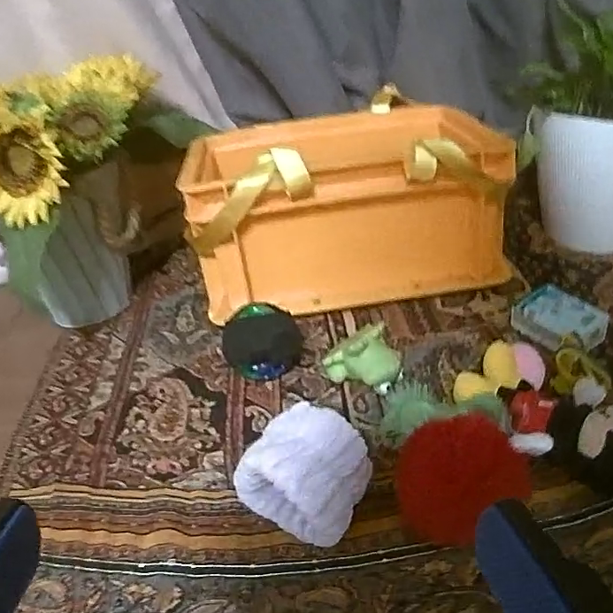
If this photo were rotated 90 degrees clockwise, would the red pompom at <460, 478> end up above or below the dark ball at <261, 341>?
below
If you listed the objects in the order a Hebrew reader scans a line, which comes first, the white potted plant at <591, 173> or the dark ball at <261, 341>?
the white potted plant
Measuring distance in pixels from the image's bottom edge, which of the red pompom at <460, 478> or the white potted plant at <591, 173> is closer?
the red pompom
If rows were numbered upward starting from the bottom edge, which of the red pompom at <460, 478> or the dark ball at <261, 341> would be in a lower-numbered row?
the red pompom
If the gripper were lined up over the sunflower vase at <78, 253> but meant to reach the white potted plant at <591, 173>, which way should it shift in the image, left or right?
right
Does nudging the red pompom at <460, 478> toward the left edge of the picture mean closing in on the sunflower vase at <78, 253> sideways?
yes
